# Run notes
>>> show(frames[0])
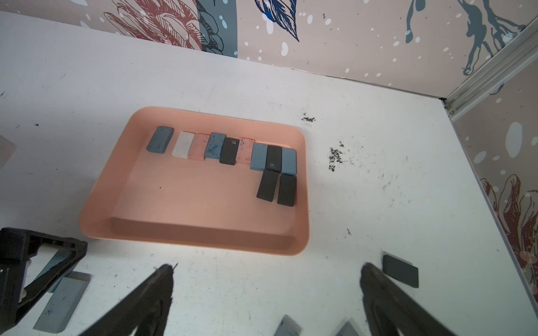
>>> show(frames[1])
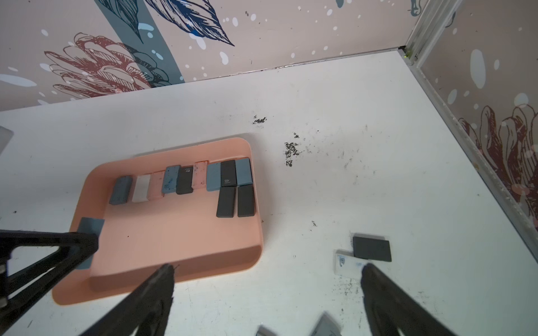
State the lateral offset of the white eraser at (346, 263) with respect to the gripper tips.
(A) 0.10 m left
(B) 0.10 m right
B
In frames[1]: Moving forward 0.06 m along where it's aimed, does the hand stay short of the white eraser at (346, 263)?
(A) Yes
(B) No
A
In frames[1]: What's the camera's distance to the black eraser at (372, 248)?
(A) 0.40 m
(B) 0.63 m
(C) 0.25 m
C
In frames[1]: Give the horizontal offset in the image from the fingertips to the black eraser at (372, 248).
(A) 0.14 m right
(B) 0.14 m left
A
